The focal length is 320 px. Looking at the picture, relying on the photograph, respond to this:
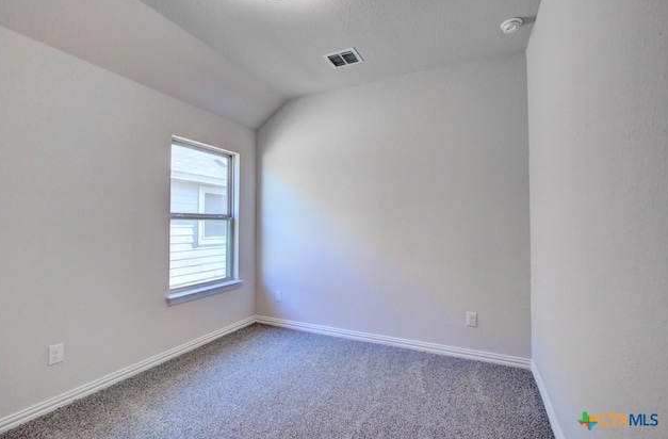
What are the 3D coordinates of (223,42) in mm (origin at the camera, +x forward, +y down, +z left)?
(2414, -1331, 832)

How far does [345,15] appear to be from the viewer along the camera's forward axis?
2.13 m

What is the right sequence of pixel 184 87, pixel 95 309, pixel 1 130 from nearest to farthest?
pixel 1 130, pixel 95 309, pixel 184 87

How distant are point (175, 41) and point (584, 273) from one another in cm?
279

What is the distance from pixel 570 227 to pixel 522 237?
3.71 ft

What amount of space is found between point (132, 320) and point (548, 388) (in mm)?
2857

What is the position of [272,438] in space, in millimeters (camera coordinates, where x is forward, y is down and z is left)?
(1711, 1164, 329)

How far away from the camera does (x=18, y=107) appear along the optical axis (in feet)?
6.00

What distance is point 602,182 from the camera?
110 cm

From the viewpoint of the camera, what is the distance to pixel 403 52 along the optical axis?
257cm

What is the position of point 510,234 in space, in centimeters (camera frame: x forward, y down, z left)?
(255, 12, -140)

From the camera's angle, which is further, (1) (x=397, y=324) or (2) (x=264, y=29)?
(1) (x=397, y=324)

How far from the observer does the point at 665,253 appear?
75cm

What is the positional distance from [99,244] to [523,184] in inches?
123

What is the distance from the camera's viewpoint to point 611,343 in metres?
1.02

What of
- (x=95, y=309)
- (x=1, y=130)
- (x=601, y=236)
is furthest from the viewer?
(x=95, y=309)

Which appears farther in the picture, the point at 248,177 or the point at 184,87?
the point at 248,177

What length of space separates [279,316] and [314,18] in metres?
2.82

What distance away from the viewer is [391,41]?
94.7 inches

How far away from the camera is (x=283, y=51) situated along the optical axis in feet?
8.45

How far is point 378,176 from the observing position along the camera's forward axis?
3050 mm

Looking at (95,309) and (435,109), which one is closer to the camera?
(95,309)

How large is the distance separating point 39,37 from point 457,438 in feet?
10.7
